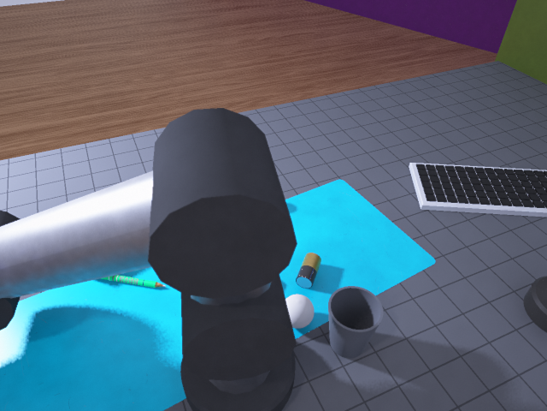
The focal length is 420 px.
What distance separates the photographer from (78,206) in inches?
14.46

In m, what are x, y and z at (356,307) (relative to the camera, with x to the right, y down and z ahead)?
(0.108, 0.133, 0.551)

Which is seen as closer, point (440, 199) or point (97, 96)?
point (440, 199)

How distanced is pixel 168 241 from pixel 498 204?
668 millimetres

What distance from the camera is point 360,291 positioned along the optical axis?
0.54 m

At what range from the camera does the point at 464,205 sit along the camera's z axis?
755mm

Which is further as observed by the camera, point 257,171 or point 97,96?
point 97,96

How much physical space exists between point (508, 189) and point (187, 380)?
2.144ft

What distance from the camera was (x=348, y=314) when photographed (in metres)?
0.56

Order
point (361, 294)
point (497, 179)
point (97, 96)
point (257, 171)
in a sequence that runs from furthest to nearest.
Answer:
point (97, 96) → point (497, 179) → point (361, 294) → point (257, 171)

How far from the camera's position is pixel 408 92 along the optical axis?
3.661ft

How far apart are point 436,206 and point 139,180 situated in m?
0.57

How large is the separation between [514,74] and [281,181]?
847mm

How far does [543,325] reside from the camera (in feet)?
1.88

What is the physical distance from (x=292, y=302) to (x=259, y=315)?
8.04 inches

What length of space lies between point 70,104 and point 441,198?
245.2 cm

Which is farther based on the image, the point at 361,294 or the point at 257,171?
the point at 361,294

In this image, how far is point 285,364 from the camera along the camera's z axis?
500 mm

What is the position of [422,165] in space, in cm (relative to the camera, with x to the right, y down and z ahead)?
(29.5, -7.9, 83.8)

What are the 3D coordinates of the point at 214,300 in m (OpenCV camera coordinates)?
(-0.050, 0.080, 0.360)

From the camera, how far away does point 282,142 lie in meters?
0.92

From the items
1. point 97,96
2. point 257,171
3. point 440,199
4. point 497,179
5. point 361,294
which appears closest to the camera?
point 257,171

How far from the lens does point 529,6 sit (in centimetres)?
115.2
